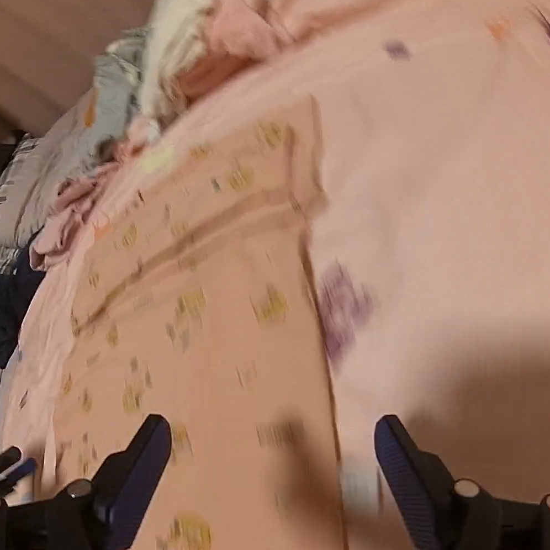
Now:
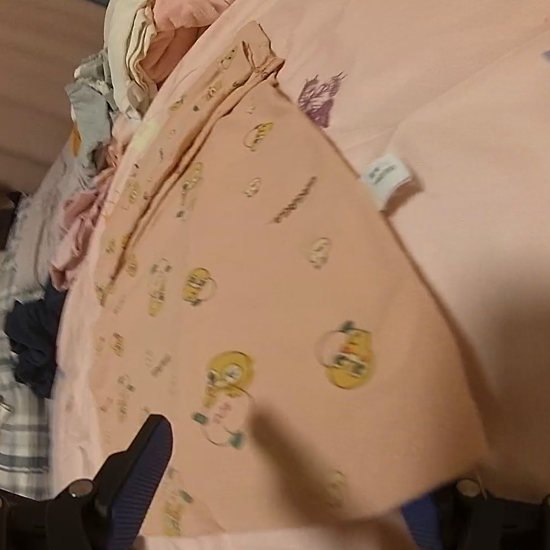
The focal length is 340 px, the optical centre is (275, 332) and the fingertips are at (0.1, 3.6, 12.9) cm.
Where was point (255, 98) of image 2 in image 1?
[280, 243]
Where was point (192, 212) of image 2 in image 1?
[183, 347]
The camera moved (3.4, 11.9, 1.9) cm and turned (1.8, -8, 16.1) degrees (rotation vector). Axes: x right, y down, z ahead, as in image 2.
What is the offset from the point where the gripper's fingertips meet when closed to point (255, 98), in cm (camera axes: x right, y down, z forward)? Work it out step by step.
In image 1: (280, 243)
Lens distortion: too large to triangulate
Depth: about 21.0 cm
Right of the camera: about -1.5 cm
Down from the camera: about -17.6 cm
From the fingertips = (right, down, depth) - fingertips = (-1.5, -17.6, 21.0) - (0.1, 3.6, 12.9) = (-1.6, -21.2, 8.1) cm
Between the fingers? no
